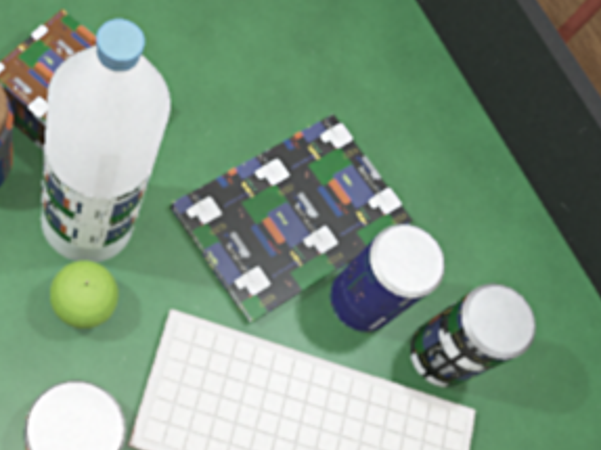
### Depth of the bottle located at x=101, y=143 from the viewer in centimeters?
approximately 64 centimetres

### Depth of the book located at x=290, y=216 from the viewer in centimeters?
approximately 92 centimetres

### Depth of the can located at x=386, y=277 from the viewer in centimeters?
approximately 80 centimetres

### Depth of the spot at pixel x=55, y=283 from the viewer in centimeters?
approximately 79 centimetres

